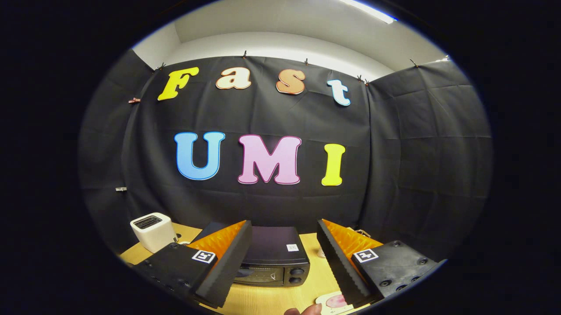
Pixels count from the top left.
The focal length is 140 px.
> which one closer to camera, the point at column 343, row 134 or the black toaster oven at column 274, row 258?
The black toaster oven at column 274, row 258
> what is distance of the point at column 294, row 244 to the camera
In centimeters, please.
35.4 centimeters
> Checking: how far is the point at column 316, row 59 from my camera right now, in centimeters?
95.8 centimeters
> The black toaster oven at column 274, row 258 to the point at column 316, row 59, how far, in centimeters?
155.5 centimeters
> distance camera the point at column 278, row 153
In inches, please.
32.4 inches
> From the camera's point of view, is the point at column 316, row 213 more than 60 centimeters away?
Yes
